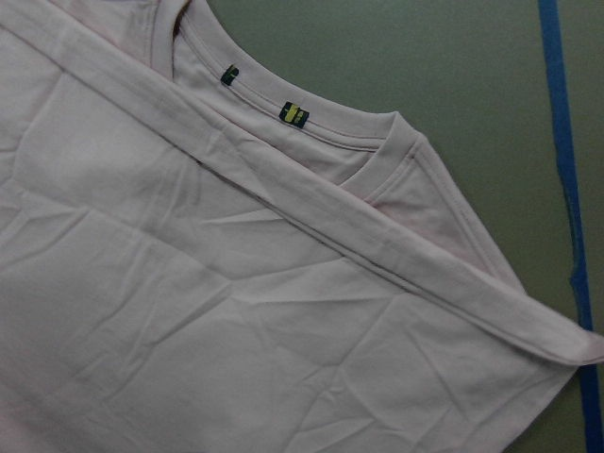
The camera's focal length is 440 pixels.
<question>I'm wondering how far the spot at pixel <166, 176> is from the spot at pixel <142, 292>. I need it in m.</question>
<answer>0.082</answer>
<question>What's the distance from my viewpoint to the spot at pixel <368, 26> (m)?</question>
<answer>0.269</answer>
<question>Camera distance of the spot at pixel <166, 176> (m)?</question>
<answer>0.293</answer>
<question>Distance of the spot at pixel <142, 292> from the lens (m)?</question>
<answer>0.302</answer>
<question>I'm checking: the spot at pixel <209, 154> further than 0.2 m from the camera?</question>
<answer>Yep</answer>
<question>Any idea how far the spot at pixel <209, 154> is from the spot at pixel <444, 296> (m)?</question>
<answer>0.176</answer>
